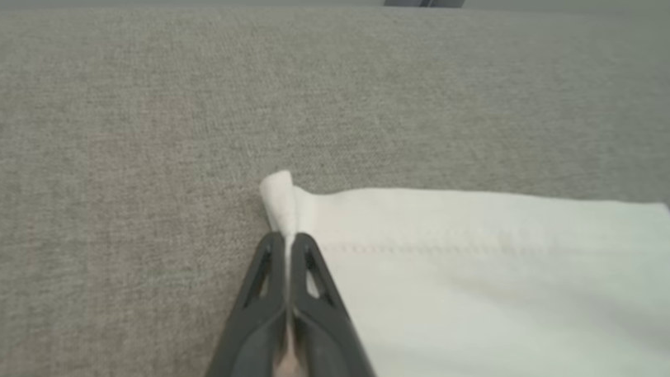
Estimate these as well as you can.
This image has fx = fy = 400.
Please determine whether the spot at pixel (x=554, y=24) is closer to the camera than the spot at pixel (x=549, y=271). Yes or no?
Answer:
No.
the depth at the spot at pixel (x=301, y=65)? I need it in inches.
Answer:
6.4
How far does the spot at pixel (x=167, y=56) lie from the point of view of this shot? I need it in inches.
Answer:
5.8
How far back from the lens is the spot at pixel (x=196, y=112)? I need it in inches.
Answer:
5.2
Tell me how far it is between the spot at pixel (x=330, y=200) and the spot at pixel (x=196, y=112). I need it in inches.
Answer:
2.1
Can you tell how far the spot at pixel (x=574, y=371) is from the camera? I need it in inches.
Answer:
4.4
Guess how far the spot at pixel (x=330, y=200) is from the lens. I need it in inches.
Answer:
4.9
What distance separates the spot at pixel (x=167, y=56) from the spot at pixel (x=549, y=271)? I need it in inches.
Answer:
5.9
